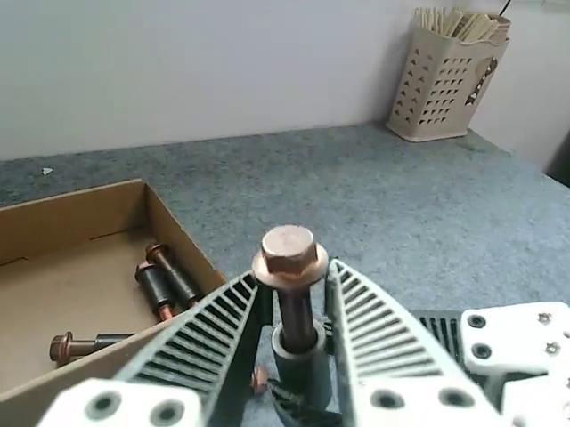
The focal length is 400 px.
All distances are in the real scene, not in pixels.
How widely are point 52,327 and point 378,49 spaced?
21.00 inches

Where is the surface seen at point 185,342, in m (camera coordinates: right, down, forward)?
(-0.024, 0.031, 0.096)

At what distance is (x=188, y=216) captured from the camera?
15.76 inches

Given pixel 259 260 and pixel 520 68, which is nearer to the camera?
pixel 259 260

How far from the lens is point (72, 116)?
43.1cm

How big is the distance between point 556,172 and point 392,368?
1300 mm

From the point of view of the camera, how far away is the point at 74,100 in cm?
42.2

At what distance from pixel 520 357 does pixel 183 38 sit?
437mm

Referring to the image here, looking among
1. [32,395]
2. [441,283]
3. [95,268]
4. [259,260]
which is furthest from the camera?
[441,283]

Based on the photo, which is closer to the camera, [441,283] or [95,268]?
[95,268]

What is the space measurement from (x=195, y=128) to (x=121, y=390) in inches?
18.41

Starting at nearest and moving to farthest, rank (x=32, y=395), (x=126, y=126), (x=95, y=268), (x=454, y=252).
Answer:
(x=32, y=395)
(x=95, y=268)
(x=454, y=252)
(x=126, y=126)

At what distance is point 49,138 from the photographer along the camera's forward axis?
0.431m

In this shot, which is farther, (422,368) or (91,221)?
(91,221)

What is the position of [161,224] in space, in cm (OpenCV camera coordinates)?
(-10.6, 1.0, 34.6)

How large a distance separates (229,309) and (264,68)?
45.1 cm

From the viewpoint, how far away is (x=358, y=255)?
0.397 metres

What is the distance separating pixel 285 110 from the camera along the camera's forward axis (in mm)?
568

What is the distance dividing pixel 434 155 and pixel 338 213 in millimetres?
249

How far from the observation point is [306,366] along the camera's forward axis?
0.129 m

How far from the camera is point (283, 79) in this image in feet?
1.756

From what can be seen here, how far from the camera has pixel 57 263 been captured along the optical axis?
32.3cm

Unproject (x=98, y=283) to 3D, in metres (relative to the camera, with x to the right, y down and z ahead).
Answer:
(-0.146, 0.055, 0.315)
